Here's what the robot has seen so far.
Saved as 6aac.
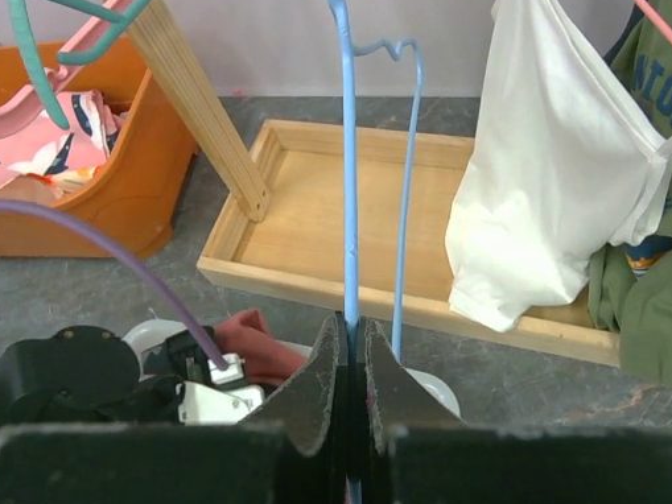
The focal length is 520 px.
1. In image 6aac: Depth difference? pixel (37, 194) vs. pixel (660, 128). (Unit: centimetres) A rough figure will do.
27 cm
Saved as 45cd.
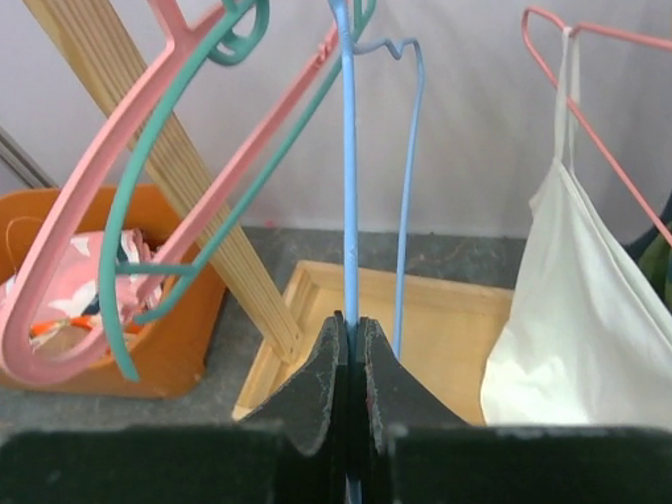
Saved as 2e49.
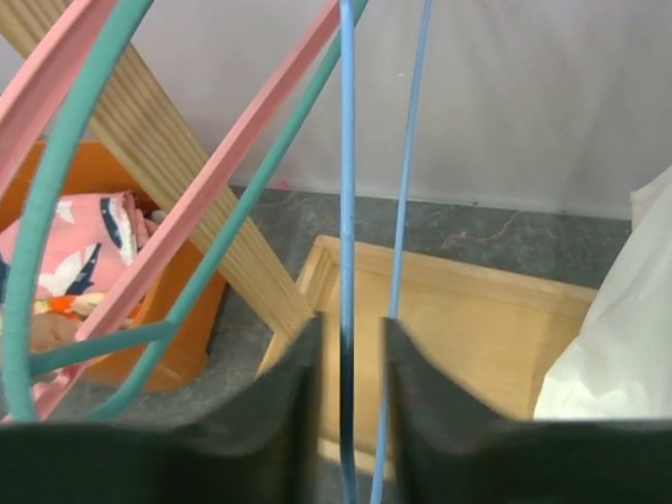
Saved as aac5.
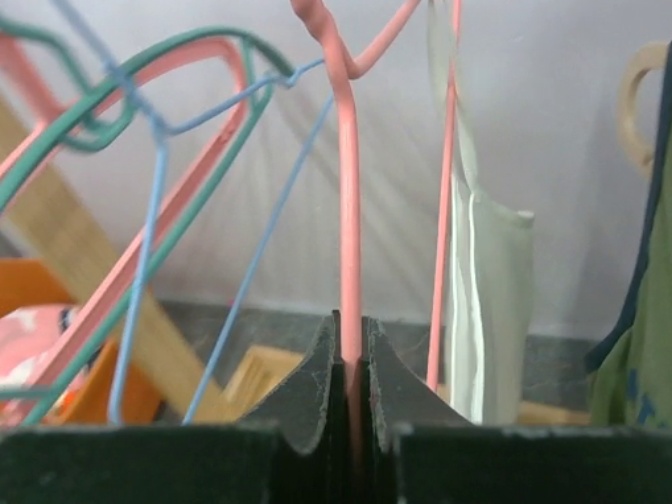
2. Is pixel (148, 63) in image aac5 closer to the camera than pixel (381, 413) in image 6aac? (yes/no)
no
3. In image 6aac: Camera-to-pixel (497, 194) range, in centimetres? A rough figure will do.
54 cm
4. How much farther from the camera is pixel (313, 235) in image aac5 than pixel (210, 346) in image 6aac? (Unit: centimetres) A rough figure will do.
31 cm
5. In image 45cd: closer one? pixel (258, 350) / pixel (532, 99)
pixel (532, 99)
